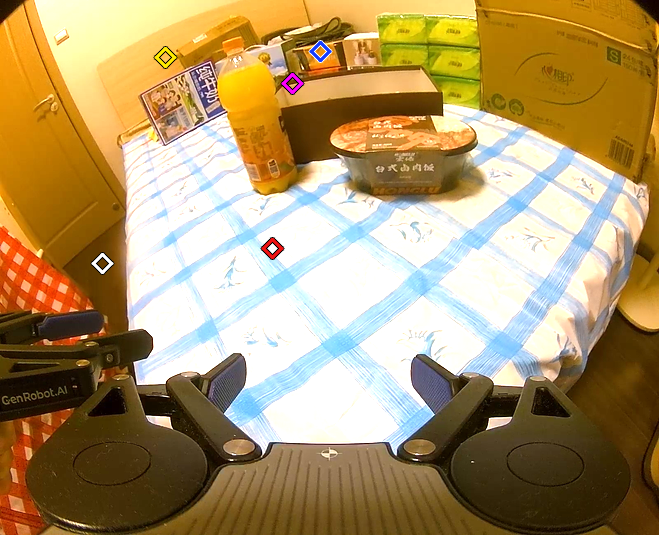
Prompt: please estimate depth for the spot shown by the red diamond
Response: 416 mm

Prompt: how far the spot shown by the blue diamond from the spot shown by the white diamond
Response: 1550 mm

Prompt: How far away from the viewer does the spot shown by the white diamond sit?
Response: 1418 mm

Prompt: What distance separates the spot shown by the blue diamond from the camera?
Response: 768 mm

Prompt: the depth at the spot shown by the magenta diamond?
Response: 632 mm

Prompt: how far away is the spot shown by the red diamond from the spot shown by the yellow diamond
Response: 1686 mm

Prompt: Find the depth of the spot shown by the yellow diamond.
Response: 1201 mm

